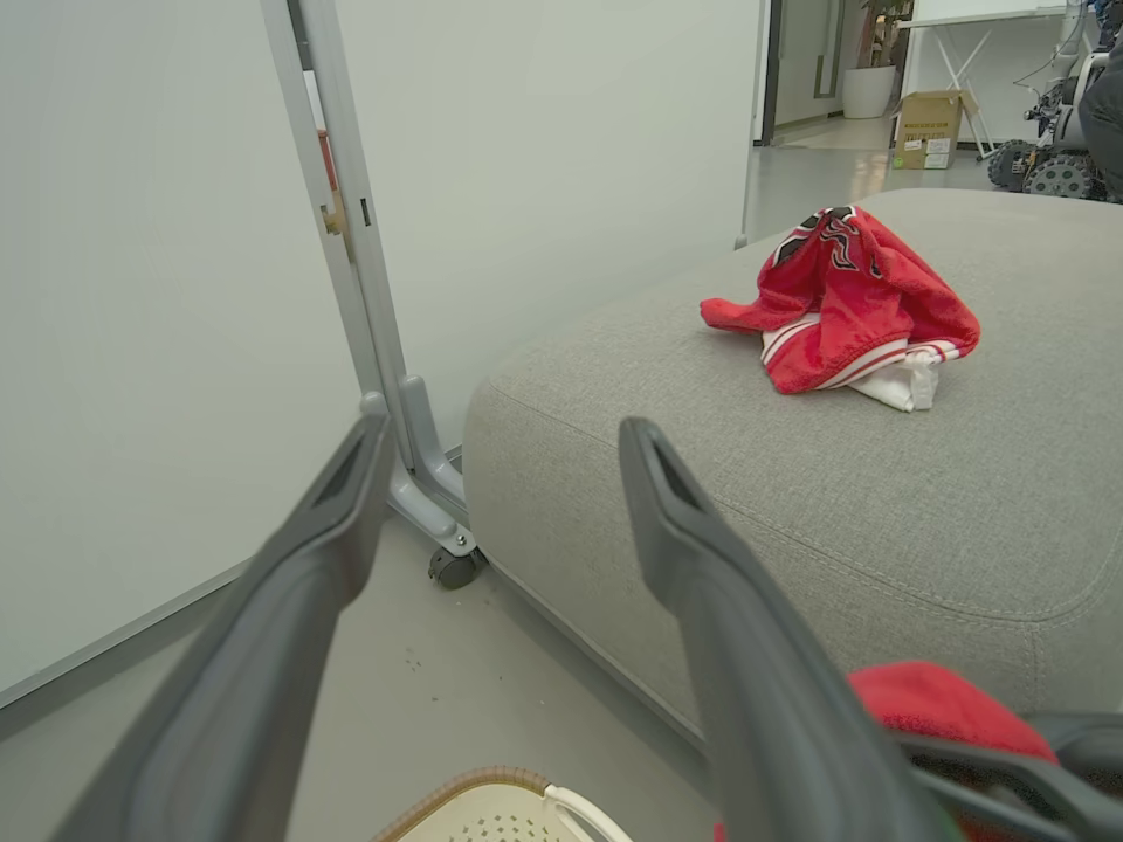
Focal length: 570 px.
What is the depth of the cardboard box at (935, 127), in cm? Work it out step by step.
True size: about 35.3 cm
Edges: (930, 168), (940, 90)
Size in the image = sqrt((940 - 930)^2 + (168 - 90)^2) = 79 px
Distance = focal length * true size / size in the image = 570 * 35.3 / 79 = 254.7 cm
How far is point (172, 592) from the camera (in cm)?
72.0
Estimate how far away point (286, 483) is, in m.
0.778
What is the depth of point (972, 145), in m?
2.782
